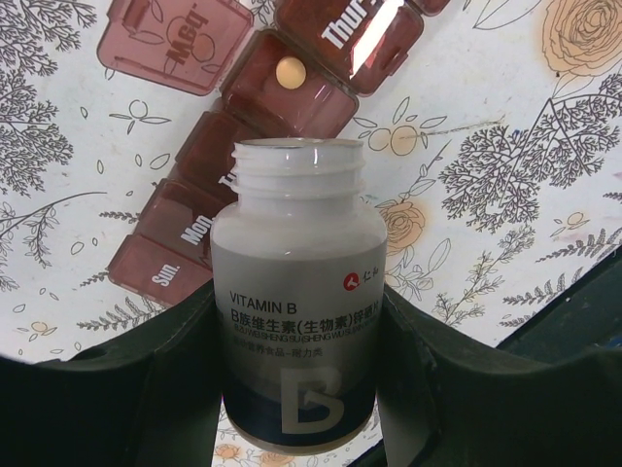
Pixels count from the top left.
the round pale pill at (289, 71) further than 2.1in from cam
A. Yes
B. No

A

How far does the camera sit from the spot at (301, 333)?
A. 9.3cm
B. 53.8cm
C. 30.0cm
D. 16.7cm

A

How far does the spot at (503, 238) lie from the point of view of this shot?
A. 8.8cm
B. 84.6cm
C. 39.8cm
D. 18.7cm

D

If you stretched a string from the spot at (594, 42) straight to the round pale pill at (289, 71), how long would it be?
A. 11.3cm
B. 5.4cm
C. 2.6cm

A

